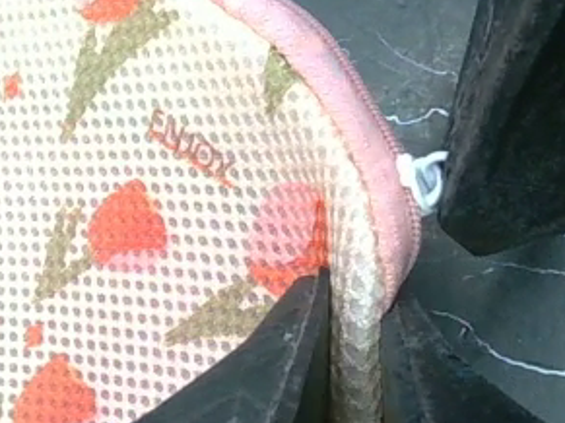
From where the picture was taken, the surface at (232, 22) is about 6.2 inches away.
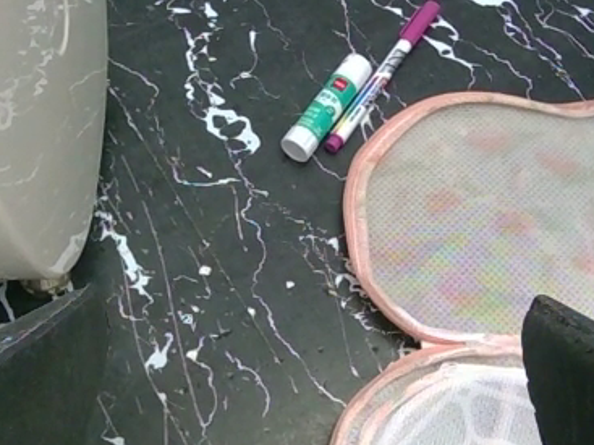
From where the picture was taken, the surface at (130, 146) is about 17.0 inches away.
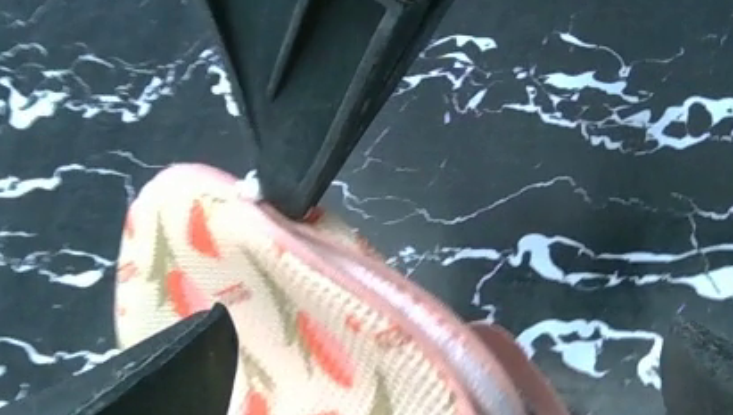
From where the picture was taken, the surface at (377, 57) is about 7.4 inches away.
